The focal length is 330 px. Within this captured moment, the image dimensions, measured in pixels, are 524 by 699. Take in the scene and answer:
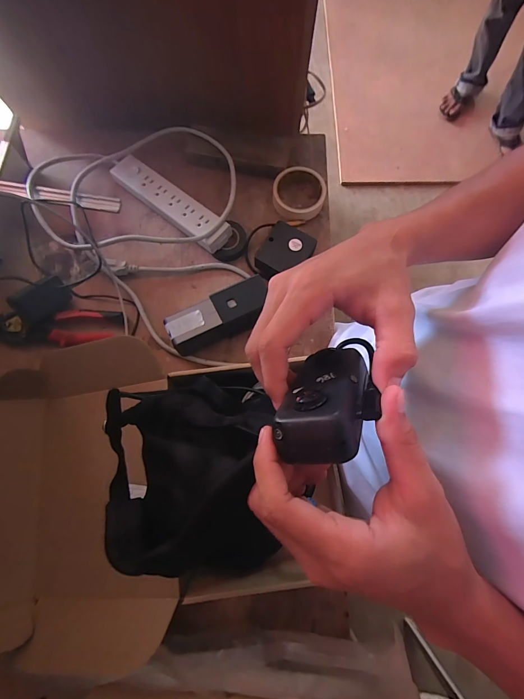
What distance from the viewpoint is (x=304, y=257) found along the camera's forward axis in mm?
510

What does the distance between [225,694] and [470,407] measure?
1.470ft

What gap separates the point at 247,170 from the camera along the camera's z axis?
58.4 cm

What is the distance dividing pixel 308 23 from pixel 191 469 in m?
0.686

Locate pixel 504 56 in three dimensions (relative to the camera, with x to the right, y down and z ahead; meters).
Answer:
(1.302, -1.576, 1.774)

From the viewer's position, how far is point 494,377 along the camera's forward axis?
219mm

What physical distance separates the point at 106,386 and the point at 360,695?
1.642 ft

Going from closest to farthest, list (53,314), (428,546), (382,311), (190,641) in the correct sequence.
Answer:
(428,546) → (382,311) → (190,641) → (53,314)

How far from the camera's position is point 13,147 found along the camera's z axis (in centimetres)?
54.4

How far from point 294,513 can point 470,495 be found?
0.125 meters

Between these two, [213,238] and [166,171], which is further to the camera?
[166,171]

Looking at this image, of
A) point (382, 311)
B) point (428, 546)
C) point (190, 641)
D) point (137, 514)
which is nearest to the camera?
point (428, 546)

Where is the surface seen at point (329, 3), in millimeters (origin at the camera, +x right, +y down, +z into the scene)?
(366, -1894, 1804)

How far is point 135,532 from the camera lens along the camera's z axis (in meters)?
0.286

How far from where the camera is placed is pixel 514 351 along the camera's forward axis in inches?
8.31

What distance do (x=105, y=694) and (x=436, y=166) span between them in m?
2.255

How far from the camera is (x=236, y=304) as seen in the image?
0.474 meters

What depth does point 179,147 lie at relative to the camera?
22.62 inches

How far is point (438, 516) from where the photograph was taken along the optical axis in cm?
18.2

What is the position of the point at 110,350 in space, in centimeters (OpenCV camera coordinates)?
(-20.4, 0.2, 44.4)

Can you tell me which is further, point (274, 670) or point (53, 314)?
point (53, 314)

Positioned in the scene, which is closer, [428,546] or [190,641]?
[428,546]

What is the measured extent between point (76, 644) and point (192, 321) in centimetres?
39.4
